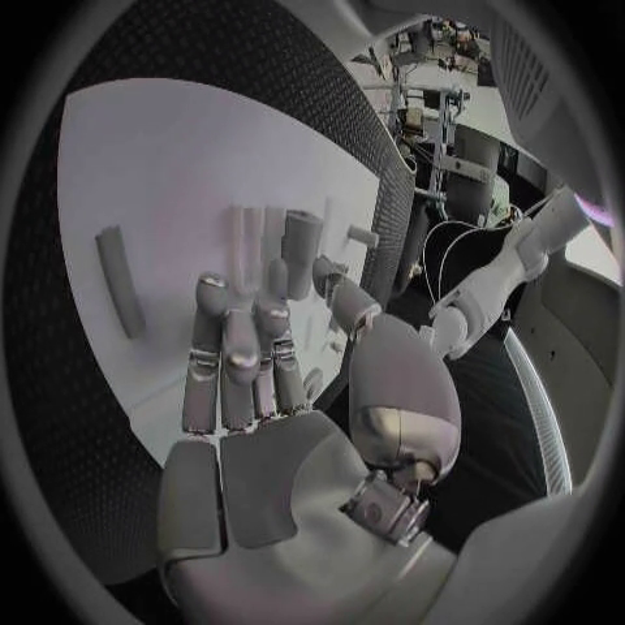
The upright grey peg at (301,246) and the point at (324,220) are 7.1 cm apart.
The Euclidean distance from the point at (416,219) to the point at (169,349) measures 142.8 cm.
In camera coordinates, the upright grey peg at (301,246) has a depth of 13.7 cm.
